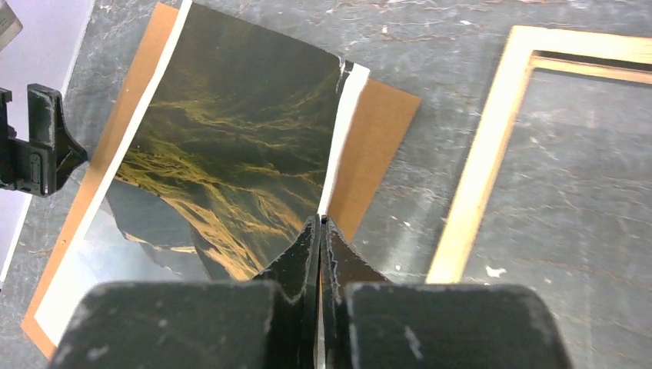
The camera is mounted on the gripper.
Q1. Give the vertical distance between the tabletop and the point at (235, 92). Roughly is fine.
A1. 0.00 m

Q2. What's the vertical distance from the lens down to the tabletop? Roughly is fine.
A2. 0.25 m

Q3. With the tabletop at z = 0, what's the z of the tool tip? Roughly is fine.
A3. 0.11 m

